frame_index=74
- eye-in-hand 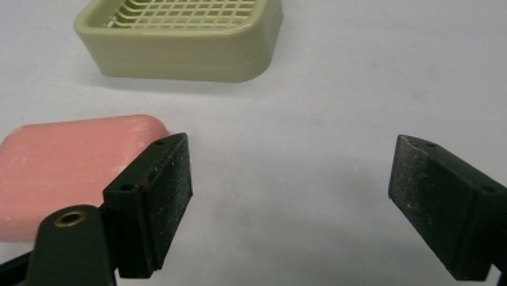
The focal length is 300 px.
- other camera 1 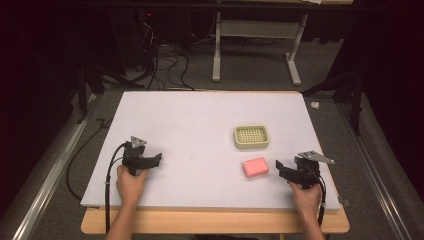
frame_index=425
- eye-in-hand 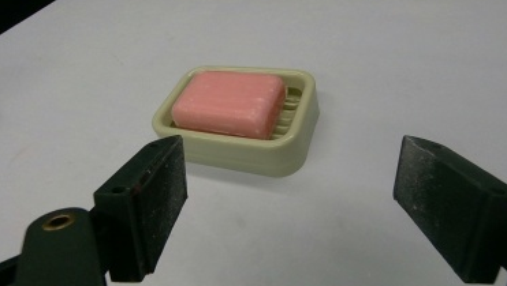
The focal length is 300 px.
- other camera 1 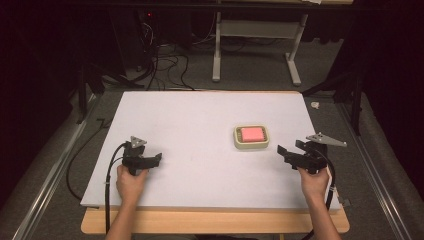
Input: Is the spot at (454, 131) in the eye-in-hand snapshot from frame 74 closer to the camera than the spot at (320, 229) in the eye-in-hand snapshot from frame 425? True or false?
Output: True
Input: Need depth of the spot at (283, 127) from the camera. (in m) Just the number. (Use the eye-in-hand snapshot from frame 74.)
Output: 0.16
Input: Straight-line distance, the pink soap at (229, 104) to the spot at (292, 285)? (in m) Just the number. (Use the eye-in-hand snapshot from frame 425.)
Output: 0.13
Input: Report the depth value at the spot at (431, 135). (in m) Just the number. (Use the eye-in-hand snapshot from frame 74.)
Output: 0.14
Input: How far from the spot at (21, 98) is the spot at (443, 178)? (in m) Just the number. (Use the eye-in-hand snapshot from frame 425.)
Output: 0.46
